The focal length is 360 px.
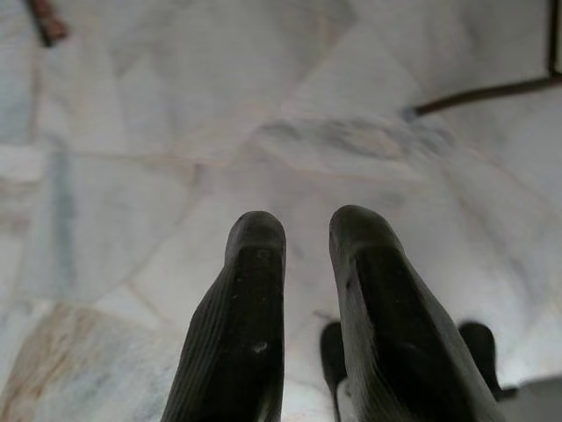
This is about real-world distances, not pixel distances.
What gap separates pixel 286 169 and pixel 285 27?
1.156ft

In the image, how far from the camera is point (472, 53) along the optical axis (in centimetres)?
80.6

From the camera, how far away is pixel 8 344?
0.692m

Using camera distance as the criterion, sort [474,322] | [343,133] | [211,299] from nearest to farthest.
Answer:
[211,299]
[474,322]
[343,133]

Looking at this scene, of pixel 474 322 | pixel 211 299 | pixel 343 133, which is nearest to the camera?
pixel 211 299

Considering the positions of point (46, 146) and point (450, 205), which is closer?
point (450, 205)

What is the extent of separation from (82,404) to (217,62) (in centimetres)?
74.9

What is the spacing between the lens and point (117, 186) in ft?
2.498

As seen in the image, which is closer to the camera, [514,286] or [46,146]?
[514,286]

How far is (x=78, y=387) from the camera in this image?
66.2 centimetres

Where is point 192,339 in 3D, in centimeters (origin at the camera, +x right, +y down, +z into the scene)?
(-1.6, 2.2, 6.0)

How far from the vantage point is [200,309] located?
0.065 m

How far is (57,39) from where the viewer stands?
2.752 ft

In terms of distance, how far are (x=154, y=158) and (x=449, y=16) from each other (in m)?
0.753

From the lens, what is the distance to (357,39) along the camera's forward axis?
0.808 metres

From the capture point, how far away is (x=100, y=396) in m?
0.655

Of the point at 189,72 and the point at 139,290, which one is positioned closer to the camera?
the point at 139,290

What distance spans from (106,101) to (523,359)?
98.7cm

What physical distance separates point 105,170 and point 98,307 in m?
0.290

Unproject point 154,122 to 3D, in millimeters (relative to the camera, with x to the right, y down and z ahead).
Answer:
(-289, -194, 785)

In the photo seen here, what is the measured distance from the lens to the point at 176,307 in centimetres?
67.2

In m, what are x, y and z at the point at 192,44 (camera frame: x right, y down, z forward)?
(-0.211, -0.383, 0.815)

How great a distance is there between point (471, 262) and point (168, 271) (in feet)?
1.885
